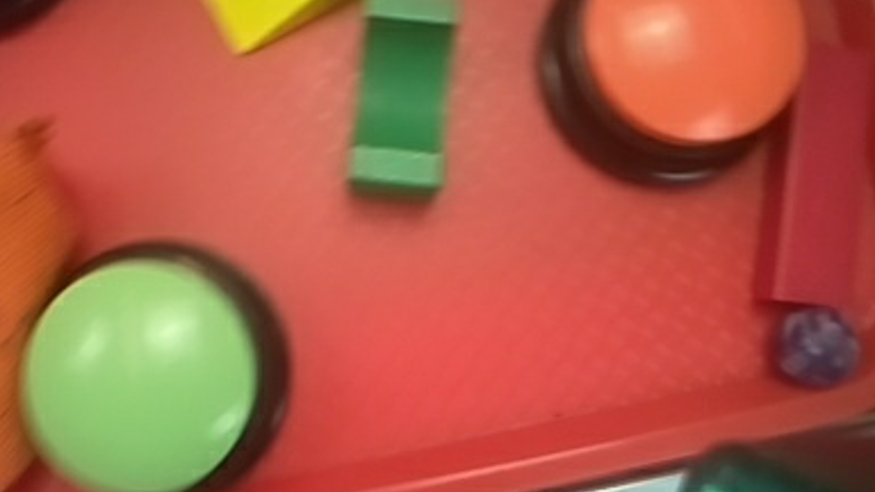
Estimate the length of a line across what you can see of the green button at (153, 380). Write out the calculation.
Physical size ≈ 7.0 cm
Opposite edges: (23, 380), (258, 380)
Apparent size = 258 - 23 = 235 px
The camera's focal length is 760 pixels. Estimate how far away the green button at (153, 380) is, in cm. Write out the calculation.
Distance = focal length * physical size / apparent size = 760 * 7.0 / 235 = 22.6 cm
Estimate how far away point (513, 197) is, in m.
0.260
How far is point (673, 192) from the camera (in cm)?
26.1
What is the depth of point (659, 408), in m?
0.253
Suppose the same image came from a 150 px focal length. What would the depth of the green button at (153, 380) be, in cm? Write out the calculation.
Distance = focal length * physical size / apparent size = 150 * 7.0 / 235 = 4.5 cm
